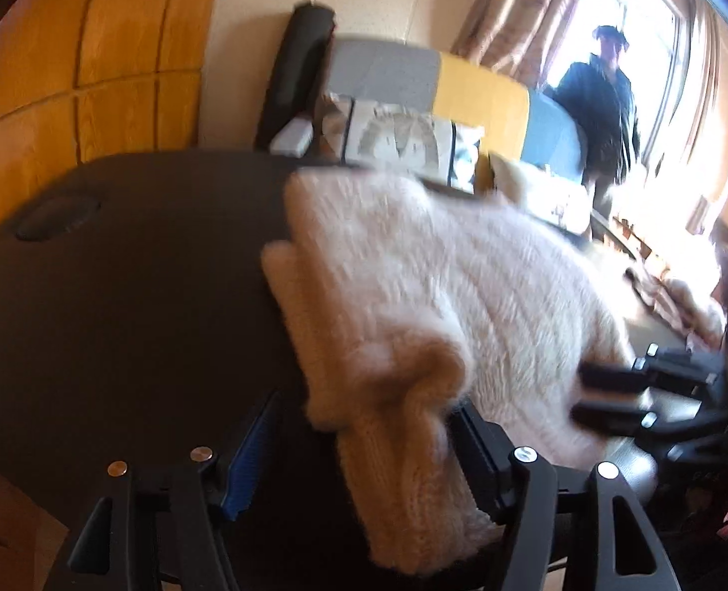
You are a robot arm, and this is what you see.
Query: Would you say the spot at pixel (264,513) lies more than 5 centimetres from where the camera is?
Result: Yes.
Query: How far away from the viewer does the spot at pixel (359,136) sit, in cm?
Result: Estimated at 81.9 centimetres.
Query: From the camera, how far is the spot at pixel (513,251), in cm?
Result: Around 17.9 centimetres.
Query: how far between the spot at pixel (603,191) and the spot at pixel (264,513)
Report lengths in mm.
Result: 1689 millimetres or so.
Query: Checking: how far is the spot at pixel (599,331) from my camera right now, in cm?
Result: 17.0 centimetres or so.
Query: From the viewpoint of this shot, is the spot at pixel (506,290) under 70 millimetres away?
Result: No.
